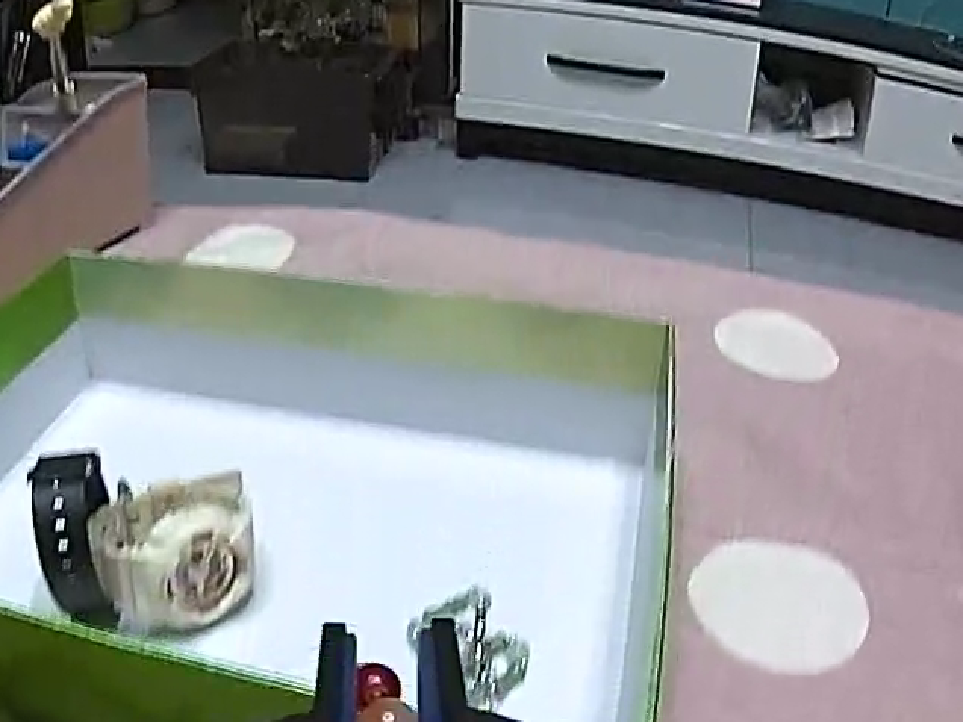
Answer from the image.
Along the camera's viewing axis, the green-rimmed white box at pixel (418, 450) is 41.2cm out.
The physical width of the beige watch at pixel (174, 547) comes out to 5.6cm.
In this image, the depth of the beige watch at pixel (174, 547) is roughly 30.5cm.
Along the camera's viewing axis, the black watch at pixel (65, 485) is 29.1cm out.
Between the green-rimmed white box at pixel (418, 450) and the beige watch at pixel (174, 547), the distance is 13.9cm.
